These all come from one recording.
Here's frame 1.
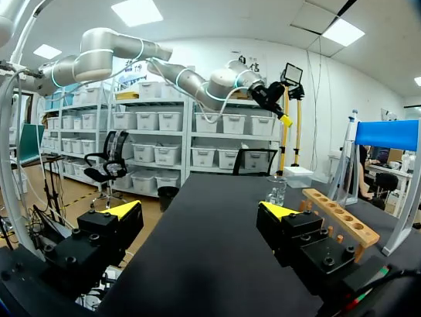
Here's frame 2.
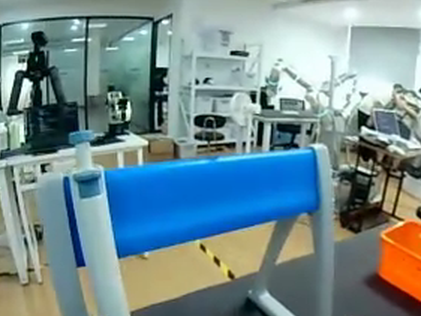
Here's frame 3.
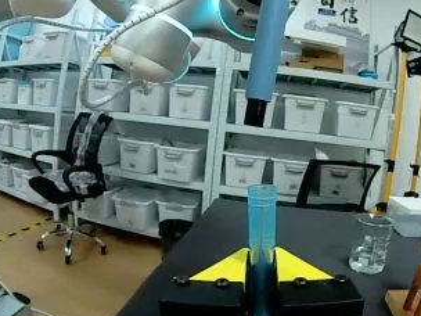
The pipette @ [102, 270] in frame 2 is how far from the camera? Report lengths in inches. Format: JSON {"result_in": 7.9}
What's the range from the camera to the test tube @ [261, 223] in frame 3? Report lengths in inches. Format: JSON {"result_in": 4.0}
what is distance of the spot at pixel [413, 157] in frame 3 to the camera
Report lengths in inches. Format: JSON {"result_in": 80.8}
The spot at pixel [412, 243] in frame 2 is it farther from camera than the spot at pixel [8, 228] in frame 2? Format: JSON {"result": false}
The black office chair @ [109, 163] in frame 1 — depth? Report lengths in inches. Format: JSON {"result_in": 58.8}
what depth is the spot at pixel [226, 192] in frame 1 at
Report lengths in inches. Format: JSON {"result_in": 22.3}
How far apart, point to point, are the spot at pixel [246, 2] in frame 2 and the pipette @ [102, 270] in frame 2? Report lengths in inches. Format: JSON {"result_in": 214.1}
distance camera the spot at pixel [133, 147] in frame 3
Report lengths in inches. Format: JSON {"result_in": 82.0}
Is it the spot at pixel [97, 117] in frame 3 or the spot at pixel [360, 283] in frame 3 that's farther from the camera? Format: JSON {"result": "spot at pixel [97, 117] in frame 3"}
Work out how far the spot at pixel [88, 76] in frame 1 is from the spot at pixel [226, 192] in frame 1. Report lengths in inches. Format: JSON {"result_in": 23.8}
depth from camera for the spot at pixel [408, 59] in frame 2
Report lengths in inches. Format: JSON {"result_in": 181.2}
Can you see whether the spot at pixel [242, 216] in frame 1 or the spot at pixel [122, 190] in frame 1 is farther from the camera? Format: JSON {"result": "spot at pixel [122, 190] in frame 1"}
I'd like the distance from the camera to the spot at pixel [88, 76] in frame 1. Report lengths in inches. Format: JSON {"result_in": 13.7}
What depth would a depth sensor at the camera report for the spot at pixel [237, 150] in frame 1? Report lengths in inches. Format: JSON {"result_in": 74.2}
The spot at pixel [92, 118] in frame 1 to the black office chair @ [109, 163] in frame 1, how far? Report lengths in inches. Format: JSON {"result_in": 43.7}
